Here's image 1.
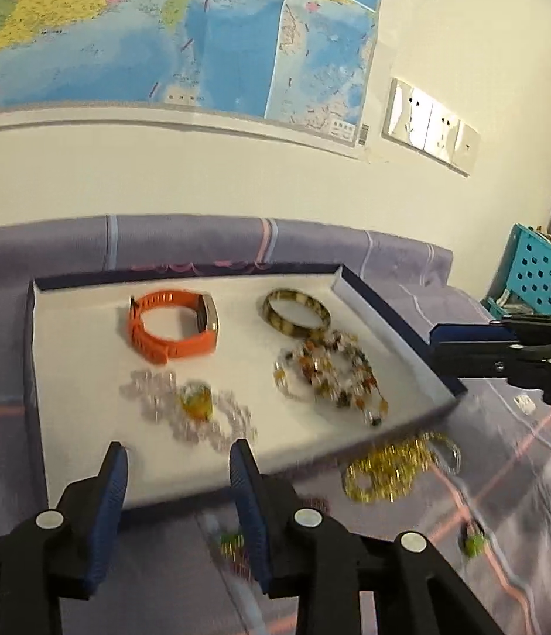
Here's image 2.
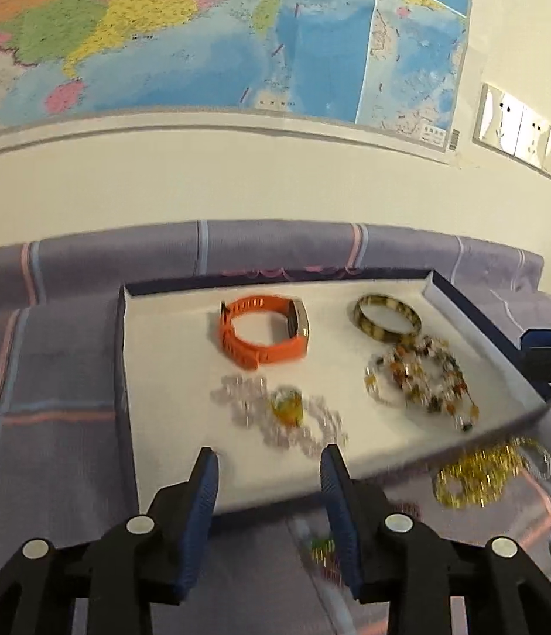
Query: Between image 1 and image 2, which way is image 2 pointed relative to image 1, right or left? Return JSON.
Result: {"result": "left"}
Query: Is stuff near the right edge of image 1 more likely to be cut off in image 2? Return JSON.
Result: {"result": "yes"}
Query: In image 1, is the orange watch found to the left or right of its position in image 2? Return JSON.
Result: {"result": "left"}
